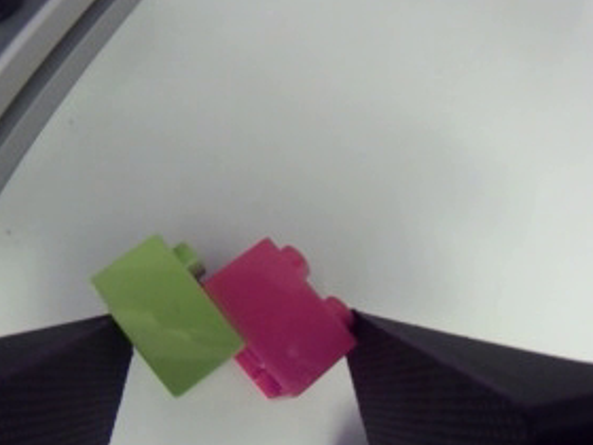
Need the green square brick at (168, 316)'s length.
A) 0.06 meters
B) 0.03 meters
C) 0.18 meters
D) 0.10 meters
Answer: B)
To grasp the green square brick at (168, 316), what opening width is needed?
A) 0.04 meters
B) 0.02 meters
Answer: B)
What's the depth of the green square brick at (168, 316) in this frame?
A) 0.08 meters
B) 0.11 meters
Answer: B)
